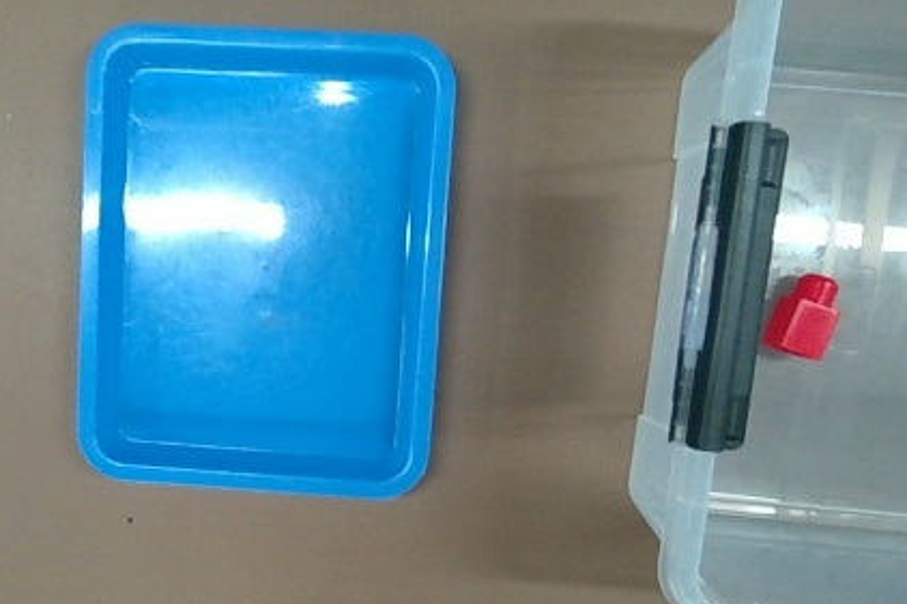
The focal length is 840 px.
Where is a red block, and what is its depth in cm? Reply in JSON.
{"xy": [807, 319], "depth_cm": 57.8}
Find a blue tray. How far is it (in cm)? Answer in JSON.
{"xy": [267, 478], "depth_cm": 62.6}
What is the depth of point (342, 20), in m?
0.607
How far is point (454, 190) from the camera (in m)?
0.618
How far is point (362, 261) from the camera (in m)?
0.626
